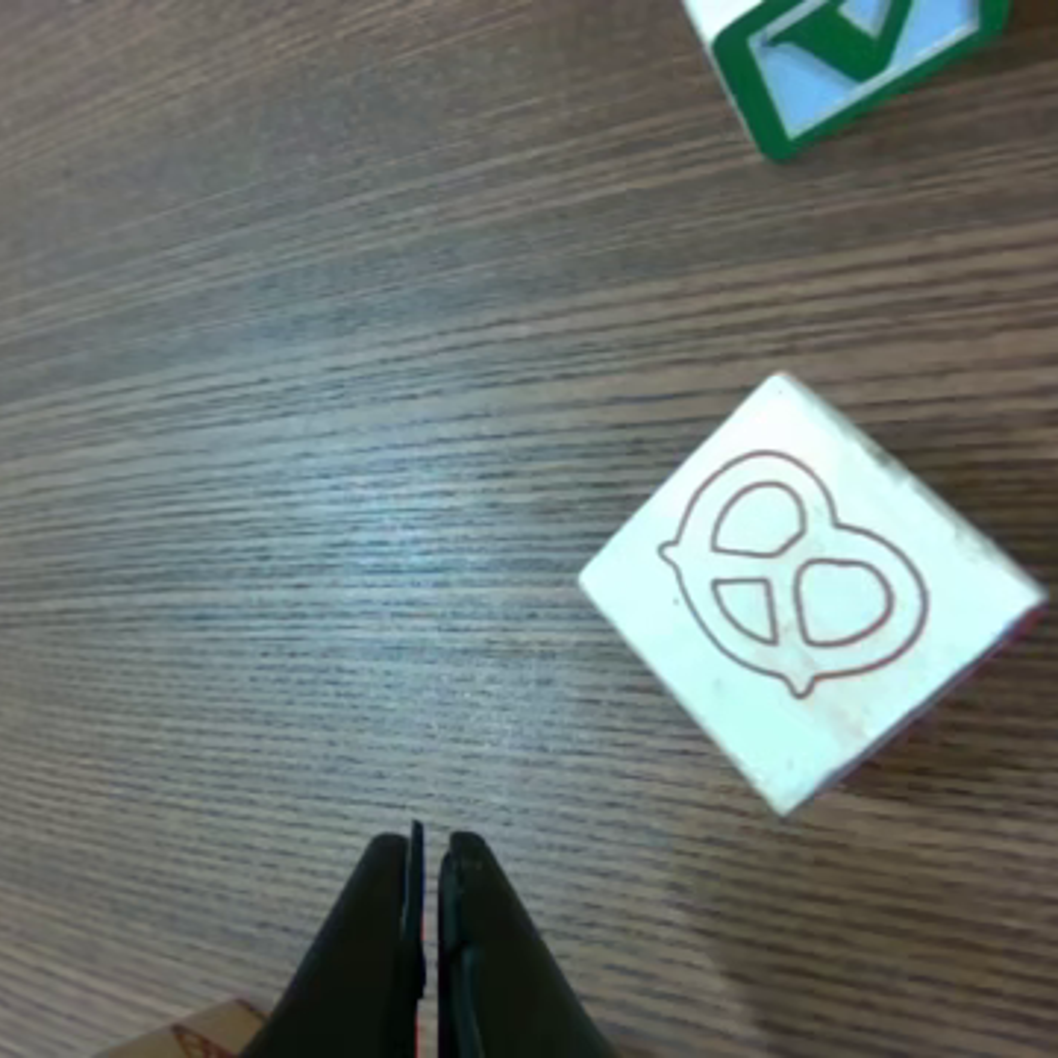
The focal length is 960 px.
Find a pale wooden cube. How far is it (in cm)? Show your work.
Location: (800, 586)
Edges: (679, 469), (918, 708)
Size in the image = √((918 − 679)² + (708 − 469)²) = 338 px
Real size ≈ 3.0 cm
Distance from the camera = focal length × real size ÷ size in the image = 960 × 3.0 ÷ 338 = 8.5 cm
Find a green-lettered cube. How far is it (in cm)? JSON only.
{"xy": [812, 57], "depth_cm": 10.7}
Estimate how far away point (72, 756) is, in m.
0.182
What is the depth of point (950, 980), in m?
0.103
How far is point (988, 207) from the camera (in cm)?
11.3
